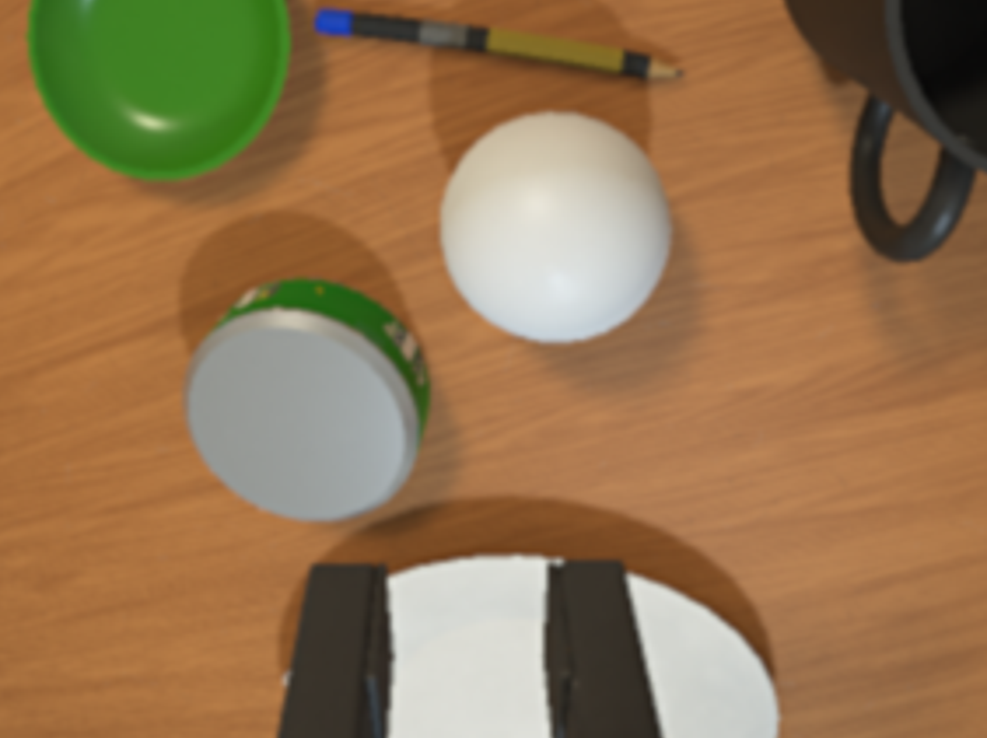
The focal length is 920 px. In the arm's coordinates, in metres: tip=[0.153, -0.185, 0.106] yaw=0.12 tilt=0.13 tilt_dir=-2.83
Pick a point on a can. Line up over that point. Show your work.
Can: pixel (309, 400)
Where the gripper would land: (531, 248)
Gap right in the picture ≈ -0.074 m
Gap up in the picture ≈ -0.067 m
Picture right, in the arm's axes = (cos(yaw), sin(yaw)) = (cos(0.12), sin(0.12)) = (0.993, 0.120)
Picture up, in the arm's axes = (-sin(yaw), cos(yaw)) = (-0.120, 0.993)
Move = gap right · picture right + gap up · picture up = -0.074 · (0.993, 0.120) + (-0.067) · (-0.120, 0.993) = (-0.065, -0.075) m
Target = tip + move = (0.153, -0.185) + (-0.065, -0.075) = (0.088, -0.260) m
Length of the move = √((-0.065)² + (-0.075)²) = 0.099 m
Already lined up (within 0.02 m)? 0.099 ≥ 0.02, so no
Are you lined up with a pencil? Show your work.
Pencil: pixel (491, 43)
Where the gripper would land: (531, 248)
Gap right in the picture ≈ -0.017 m
Gap up in the picture ≈ 0.044 m
Picture right, in the arm's axes = (cos(yaw), sin(yaw)) = (cos(0.12), sin(0.12)) = (0.993, 0.120)
Picture up, in the arm's axes = (-sin(yaw), cos(yaw)) = (-0.120, 0.993)
Move = gap right · picture right + gap up · picture up = -0.017 · (0.993, 0.120) + 0.044 · (-0.120, 0.993) = (-0.022, 0.042) m
Target = tip + move = (0.153, -0.185) + (-0.022, 0.042) = (0.131, -0.143) m
Length of the move = √((-0.022)² + 0.042²) = 0.047 m
Lined up (within 0.02 m)? 0.047 ≥ 0.02, so no
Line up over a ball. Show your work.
Ball: pixel (554, 225)
Where the gripper would land: (531, 248)
Gap right in the picture ≈ 0.006 m
Gap up in the picture ≈ 0.006 m
Picture right, in the arm's axes = (cos(yaw), sin(yaw)) = (cos(0.12), sin(0.12)) = (0.993, 0.120)
Picture up, in the arm's axes = (-sin(yaw), cos(yaw)) = (-0.120, 0.993)
Move = gap right · picture right + gap up · picture up = 0.006 · (0.993, 0.120) + 0.006 · (-0.120, 0.993) = (0.005, 0.007) m
Target = tip + move = (0.153, -0.185) + (0.005, 0.007) = (0.158, -0.178) m
Length of the move = √(0.005² + 0.007²) = 0.009 m
Already lined up (within 0.02 m)? 0.009 < 0.02, so yes
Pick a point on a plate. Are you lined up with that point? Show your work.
Plate: pixel (495, 718)
Where the gripper would land: (531, 248)
Gap right in the picture ≈ -0.014 m
Gap up in the picture ≈ -0.256 m
Picture right, in the arm's axes = (cos(yaw), sin(yaw)) = (cos(0.12), sin(0.12)) = (0.993, 0.120)
Picture up, in the arm's axes = (-sin(yaw), cos(yaw)) = (-0.120, 0.993)
Move = gap right · picture right + gap up · picture up = -0.014 · (0.993, 0.120) + (-0.256) · (-0.120, 0.993) = (0.017, -0.256) m
Target = tip + move = (0.153, -0.185) + (0.017, -0.256) = (0.170, -0.441) m
Length of the move = √(0.017² + (-0.256)²) = 0.257 m
Lined up (within 0.02 m)? 0.257 ≥ 0.02, so no
